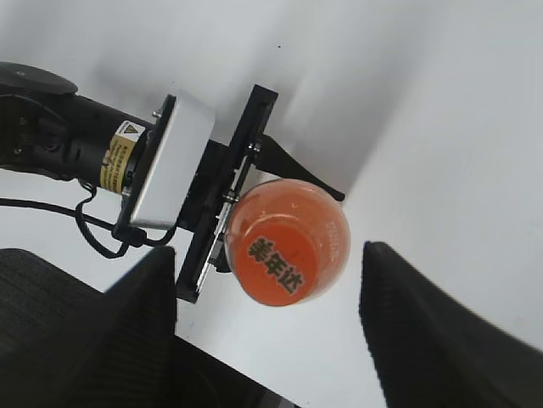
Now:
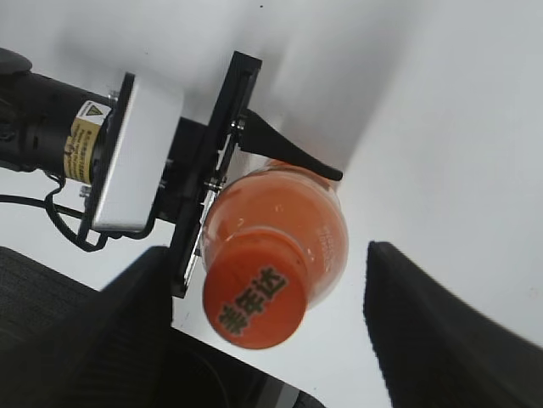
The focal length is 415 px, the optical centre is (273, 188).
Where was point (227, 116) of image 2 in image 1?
[245, 140]
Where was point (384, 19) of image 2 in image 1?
[387, 62]
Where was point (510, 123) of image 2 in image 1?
[499, 158]
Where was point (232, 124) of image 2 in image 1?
[250, 146]
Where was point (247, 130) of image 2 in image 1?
[262, 151]
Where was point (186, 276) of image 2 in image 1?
[198, 283]
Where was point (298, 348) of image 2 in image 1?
[299, 364]
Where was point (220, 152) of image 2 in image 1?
[236, 171]
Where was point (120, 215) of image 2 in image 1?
[154, 212]
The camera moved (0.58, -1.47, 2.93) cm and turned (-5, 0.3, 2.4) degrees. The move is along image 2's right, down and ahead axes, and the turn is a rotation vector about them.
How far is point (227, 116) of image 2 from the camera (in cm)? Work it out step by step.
Same point in image 1: (245, 140)
Lens distortion: small
Without the rotation = (245, 140) rotated by (5, -0.3, -2.4) degrees = (240, 104)
Shift in x = 240 - 227 = 13 px
Pixels from centre = 240 - 273 = -33 px
Depth = (focal length · move right - pixels from centre · move ahead) / shift = (415 · 0.58 - (-33) · 2.93) / 13 = (240.7 - (-96.69)) / 13 = 337.39 / 13 = 26.0 cm
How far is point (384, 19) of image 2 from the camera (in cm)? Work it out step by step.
Same point in image 1: (387, 62)
Lens distortion: small
Without the rotation = (387, 62) rotated by (5, -0.3, -2.4) degrees = (382, 17)
Shift in x = 382 - 384 = -2 px, too small to triangulate
Depth ≈ 31.9 cm
